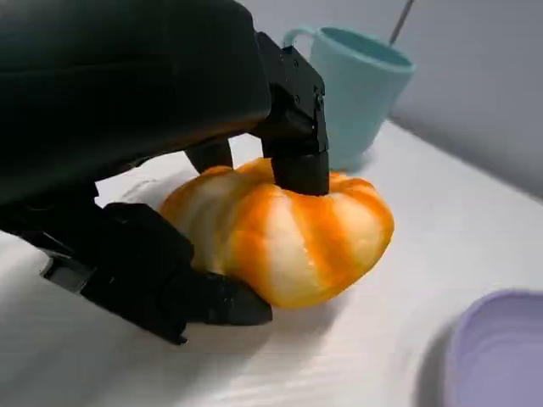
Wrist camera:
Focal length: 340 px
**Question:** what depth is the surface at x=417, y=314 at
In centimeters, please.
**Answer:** 19.4 cm

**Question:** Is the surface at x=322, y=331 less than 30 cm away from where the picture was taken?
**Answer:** Yep

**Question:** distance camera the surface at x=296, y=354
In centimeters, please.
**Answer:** 15.9 cm

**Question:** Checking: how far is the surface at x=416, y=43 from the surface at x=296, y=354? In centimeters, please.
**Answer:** 33.1 cm

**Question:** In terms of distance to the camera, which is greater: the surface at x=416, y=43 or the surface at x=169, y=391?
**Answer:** The surface at x=416, y=43

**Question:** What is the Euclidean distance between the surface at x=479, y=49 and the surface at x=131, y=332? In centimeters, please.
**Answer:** 36.6 cm

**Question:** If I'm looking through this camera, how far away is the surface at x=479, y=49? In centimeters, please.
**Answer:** 31.1 cm

